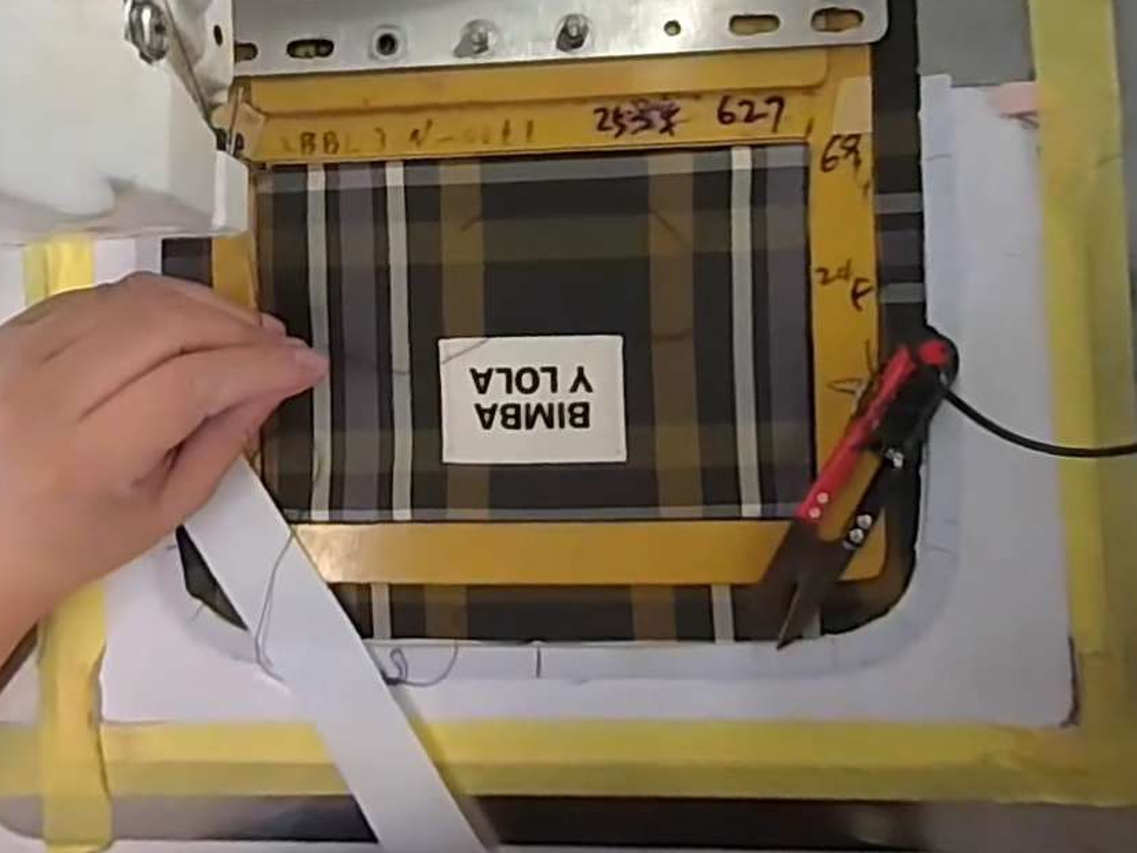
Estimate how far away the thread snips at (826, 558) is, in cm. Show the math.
Edges: (943, 337), (769, 635)
Actual size ≈ 10.7 cm
Size in pixels = √((943 - 769)² + (635 - 337)²) = 345 px
Focal length ≈ 850 px
Depth = focal length · actual size / size in pixels = 850 · 10.7 / 345 = 26.4 cm
